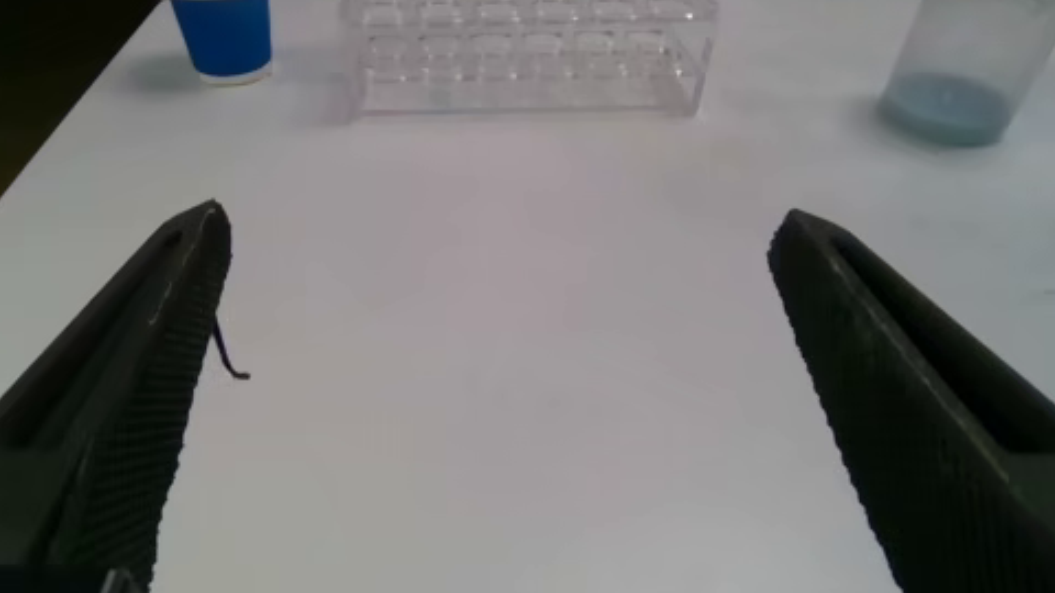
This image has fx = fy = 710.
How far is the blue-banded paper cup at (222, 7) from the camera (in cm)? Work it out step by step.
Real span ≈ 6.3 cm
Edge pixels: (174, 10), (266, 6)
Apparent span = √((266 − 174)² + (10 − 6)²) = 92 px
Distance = focal length × real span / apparent span = 710 × 6.3 / 92 = 48.6 cm
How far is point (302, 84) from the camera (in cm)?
52.2
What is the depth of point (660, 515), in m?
0.264
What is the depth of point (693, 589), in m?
0.244
